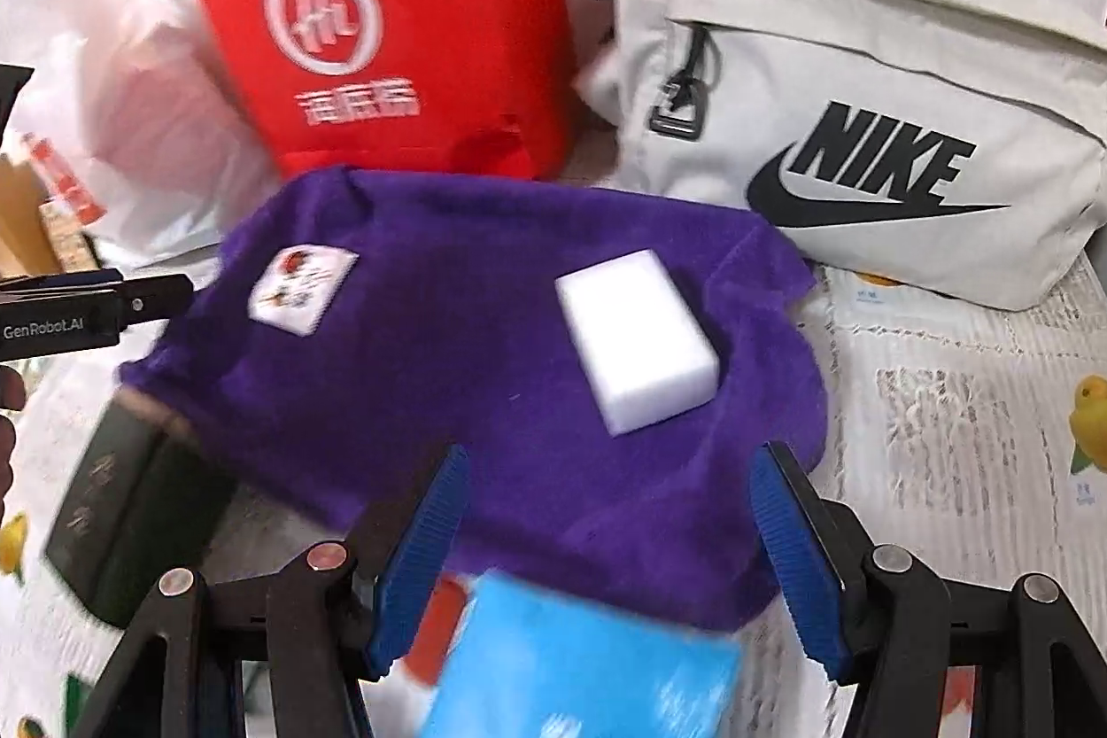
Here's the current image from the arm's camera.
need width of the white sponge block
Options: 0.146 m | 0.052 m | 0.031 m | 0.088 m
0.052 m
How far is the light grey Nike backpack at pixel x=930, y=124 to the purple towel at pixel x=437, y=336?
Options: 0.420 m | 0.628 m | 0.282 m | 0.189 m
0.282 m
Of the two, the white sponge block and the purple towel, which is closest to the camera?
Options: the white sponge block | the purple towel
the white sponge block
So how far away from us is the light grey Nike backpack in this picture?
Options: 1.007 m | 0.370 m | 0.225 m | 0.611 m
0.225 m
